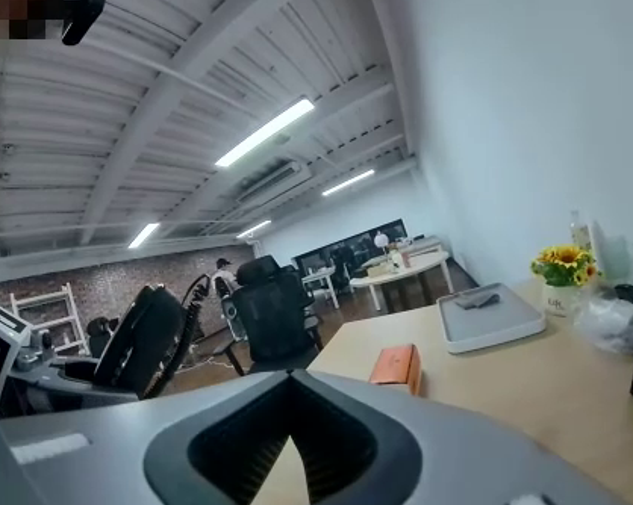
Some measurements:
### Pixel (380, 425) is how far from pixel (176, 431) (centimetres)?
I get 6 cm.

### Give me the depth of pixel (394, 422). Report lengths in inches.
About 2 in.

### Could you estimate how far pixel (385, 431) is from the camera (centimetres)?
Somewhere near 6 cm.

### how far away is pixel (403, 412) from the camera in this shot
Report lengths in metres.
Roughly 0.06 m from the viewpoint.

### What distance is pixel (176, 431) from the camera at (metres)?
Close to 0.05 m.

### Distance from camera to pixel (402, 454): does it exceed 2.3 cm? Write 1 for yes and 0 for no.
1

